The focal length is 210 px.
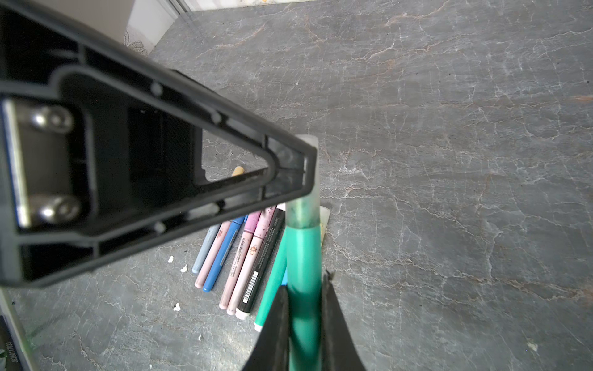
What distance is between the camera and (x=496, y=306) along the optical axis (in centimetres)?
16.6

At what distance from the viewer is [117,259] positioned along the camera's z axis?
0.065 m

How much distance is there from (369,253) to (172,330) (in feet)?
0.808

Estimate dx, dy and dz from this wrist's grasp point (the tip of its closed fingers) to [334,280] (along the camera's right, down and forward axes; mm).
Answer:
(31, 47, 118)

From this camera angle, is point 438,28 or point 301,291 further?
point 438,28

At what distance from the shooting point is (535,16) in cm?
25.1

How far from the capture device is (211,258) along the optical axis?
25.6 cm

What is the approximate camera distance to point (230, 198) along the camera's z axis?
7.5 centimetres

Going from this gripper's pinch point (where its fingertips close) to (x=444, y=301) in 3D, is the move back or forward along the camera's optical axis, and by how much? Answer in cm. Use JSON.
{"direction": "forward", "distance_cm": 8.3}

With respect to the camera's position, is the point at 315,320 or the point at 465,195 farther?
the point at 465,195

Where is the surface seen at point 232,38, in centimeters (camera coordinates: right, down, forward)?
(-16.0, -28.9, 46.5)

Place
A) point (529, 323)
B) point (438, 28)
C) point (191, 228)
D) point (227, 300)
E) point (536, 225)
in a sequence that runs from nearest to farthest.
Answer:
point (191, 228)
point (529, 323)
point (536, 225)
point (227, 300)
point (438, 28)

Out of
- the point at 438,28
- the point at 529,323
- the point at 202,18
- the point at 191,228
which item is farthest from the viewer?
the point at 202,18

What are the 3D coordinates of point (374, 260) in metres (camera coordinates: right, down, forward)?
(0.069, 0.076, 0.207)

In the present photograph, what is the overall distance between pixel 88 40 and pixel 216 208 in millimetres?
52

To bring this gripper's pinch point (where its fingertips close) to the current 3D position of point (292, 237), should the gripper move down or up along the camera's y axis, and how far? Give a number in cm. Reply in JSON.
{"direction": "up", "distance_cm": 2.8}

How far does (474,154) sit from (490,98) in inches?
2.73

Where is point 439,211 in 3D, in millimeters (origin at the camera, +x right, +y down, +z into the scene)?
(131, 31, 205)

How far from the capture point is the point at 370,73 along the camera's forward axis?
299 mm

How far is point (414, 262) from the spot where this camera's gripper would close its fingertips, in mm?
147

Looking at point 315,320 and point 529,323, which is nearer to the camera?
point 315,320

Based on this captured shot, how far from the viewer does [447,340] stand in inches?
6.61

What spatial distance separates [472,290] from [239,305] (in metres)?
0.214

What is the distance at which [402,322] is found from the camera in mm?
182

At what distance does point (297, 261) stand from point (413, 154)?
204 millimetres

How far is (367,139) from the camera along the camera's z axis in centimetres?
26.0

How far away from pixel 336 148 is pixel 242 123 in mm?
212
